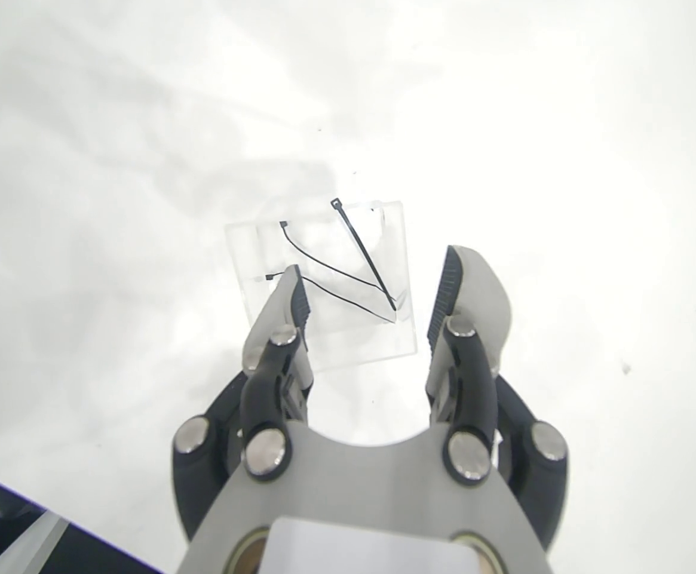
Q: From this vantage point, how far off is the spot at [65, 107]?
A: 6 inches
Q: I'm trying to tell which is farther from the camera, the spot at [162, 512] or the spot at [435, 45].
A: the spot at [162, 512]
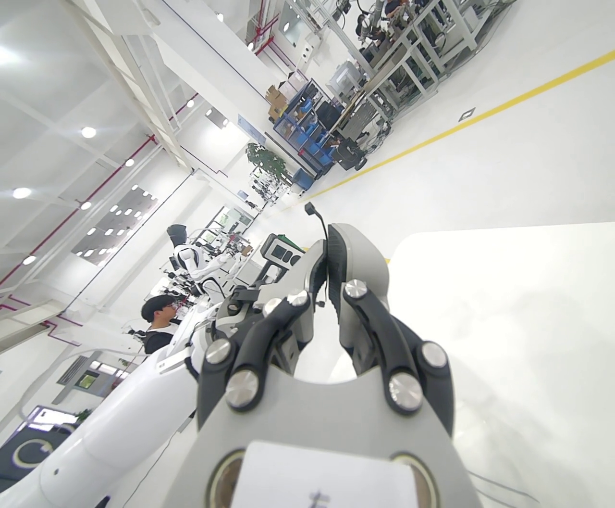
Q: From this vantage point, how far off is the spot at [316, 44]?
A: 183 inches
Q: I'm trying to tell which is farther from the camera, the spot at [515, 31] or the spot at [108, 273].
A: the spot at [108, 273]
